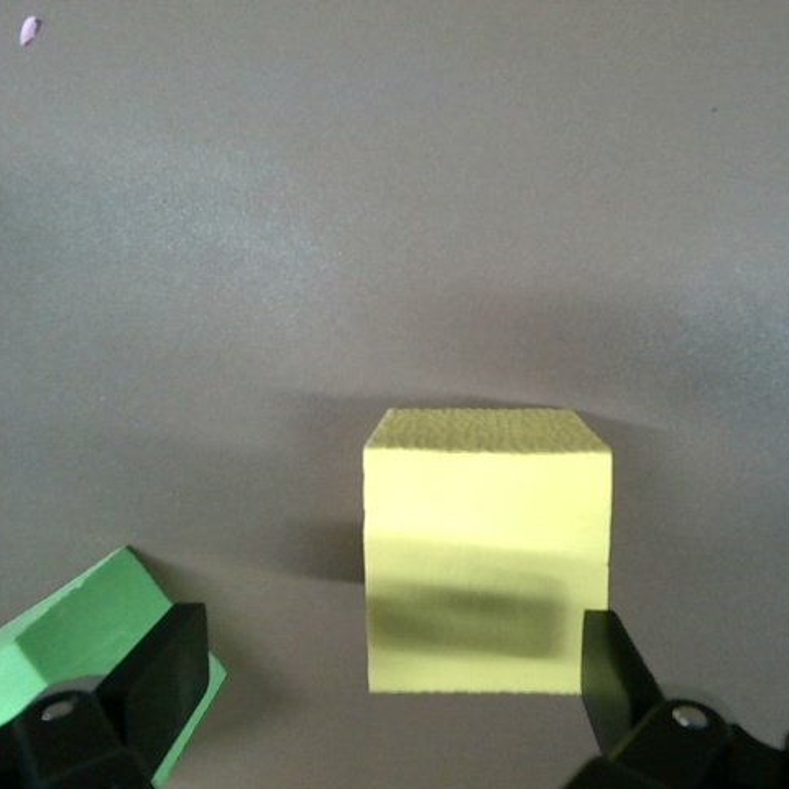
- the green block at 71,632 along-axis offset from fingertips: 1.9 cm
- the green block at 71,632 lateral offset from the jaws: 9.6 cm left
